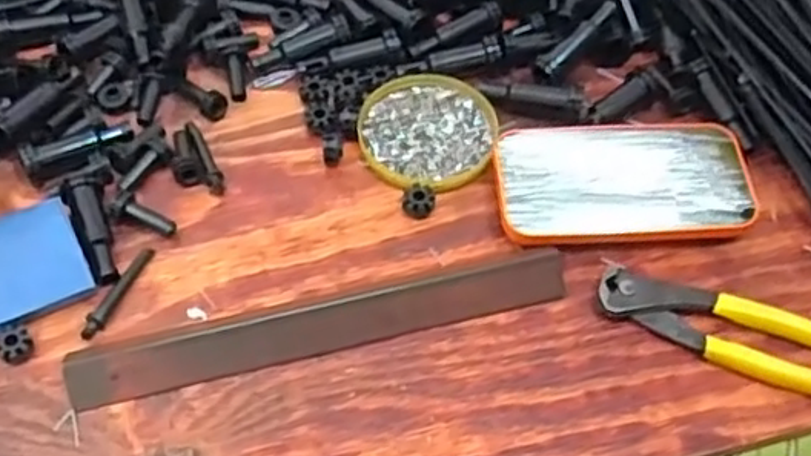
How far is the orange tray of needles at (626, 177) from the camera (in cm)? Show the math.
Edge pixels: (497, 188), (750, 178)
Actual size ≈ 14.7 cm
Apparent size = √((750 − 497)² + (188 − 178)²) = 253 px
Focal length ≈ 900 px
Distance from the camera = focal length × actual size ÷ apparent size = 900 × 14.7 ÷ 253 = 52.3 cm
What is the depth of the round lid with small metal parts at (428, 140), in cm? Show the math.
Edge pixels: (356, 132), (499, 132)
Actual size ≈ 8.8 cm
Apparent size = 499 − 356 = 143 px
Distance from the camera = focal length × actual size ÷ apparent size = 900 × 8.8 ÷ 143 = 55.4 cm
